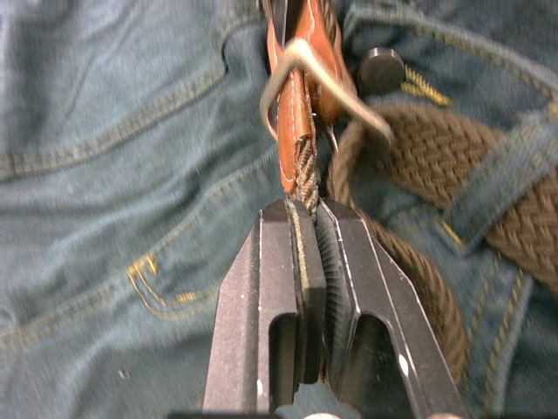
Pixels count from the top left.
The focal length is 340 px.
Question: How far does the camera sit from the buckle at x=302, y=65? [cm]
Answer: The depth is 9.6 centimeters.

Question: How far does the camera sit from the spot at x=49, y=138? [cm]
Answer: The depth is 20.9 centimeters.

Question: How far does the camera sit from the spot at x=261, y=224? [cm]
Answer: The depth is 7.4 centimeters.

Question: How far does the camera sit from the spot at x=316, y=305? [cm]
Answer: The depth is 6.4 centimeters.

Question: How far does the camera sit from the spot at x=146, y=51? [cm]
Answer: The depth is 20.1 centimeters.

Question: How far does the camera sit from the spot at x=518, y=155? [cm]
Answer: The depth is 9.1 centimeters.

